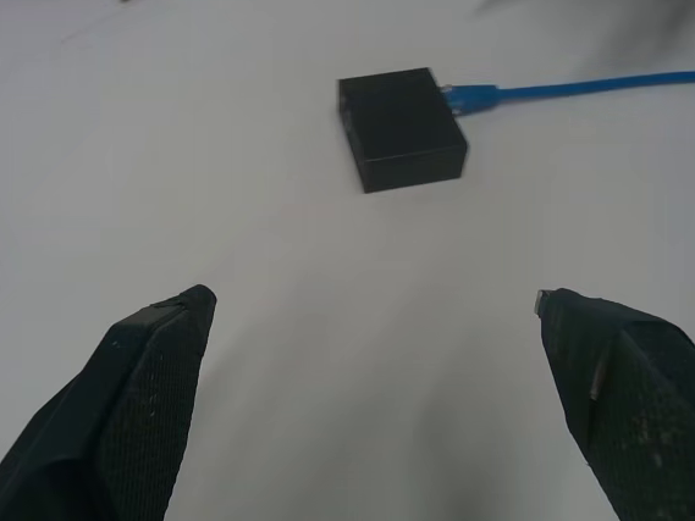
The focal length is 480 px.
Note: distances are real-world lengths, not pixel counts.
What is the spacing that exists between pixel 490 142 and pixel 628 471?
179mm

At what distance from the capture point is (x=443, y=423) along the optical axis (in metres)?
0.14

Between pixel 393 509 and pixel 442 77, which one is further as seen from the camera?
pixel 442 77

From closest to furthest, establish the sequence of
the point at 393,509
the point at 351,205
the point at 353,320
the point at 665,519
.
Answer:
the point at 665,519
the point at 393,509
the point at 353,320
the point at 351,205

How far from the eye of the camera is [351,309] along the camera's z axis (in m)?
0.17

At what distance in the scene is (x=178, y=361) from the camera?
0.08 metres

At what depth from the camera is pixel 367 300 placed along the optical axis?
0.17 meters

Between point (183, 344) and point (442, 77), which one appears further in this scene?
point (442, 77)

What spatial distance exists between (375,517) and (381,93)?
0.561 ft

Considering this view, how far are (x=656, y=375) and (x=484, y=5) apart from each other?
279 mm

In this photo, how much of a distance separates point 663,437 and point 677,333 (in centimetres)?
1.7

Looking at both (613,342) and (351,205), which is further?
(351,205)

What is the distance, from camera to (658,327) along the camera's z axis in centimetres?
7.4

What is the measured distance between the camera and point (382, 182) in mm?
207

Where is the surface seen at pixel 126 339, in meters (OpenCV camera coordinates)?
(-0.033, 0.012, 0.071)

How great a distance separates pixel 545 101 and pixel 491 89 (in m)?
0.03

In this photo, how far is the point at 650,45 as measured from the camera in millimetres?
264

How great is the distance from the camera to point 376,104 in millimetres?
214

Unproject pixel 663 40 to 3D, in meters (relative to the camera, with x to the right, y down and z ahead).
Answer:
(0.173, -0.121, 0.266)

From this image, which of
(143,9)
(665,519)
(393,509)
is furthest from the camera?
(143,9)

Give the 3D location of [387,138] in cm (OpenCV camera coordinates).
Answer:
(1.7, -5.1, 20.3)

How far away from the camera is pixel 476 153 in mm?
223
